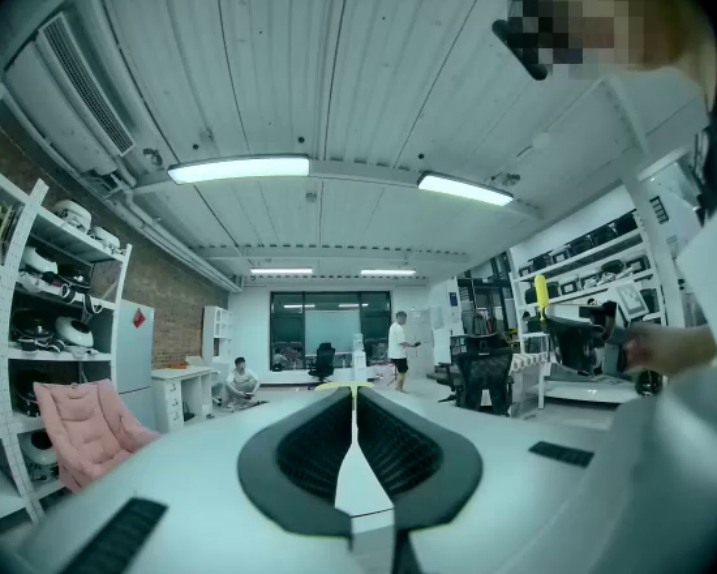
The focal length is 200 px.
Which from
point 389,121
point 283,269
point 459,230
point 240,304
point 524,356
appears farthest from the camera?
point 240,304

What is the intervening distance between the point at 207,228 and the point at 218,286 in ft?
6.975

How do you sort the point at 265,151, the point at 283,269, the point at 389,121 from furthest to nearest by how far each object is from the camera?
the point at 283,269 > the point at 265,151 > the point at 389,121

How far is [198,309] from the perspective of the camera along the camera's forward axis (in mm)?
3371

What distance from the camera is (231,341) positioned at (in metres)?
4.270

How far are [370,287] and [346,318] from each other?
1.171 meters

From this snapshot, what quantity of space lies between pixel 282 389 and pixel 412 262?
173.56 inches

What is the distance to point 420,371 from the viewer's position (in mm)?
4931

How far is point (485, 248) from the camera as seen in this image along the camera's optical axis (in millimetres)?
4035

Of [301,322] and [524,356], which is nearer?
[524,356]

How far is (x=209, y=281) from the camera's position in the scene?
381.8 cm

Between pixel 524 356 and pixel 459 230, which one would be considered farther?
pixel 459 230

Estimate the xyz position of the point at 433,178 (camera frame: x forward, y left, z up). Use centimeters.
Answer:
(163.0, -69.1, 100.1)

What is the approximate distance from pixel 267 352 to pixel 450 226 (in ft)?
16.353

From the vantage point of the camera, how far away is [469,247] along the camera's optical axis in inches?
156.97

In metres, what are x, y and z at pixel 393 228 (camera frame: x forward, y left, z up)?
(3.230, -0.582, 0.976)

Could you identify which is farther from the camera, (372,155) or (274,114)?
(372,155)

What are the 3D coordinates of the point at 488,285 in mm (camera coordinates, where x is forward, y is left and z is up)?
(5940, -4316, 75)

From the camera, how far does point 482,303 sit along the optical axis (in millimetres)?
5803

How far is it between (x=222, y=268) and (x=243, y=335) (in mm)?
1814

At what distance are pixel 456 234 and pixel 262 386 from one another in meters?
5.601

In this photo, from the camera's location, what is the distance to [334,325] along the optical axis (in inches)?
209.03

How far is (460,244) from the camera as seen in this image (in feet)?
12.622
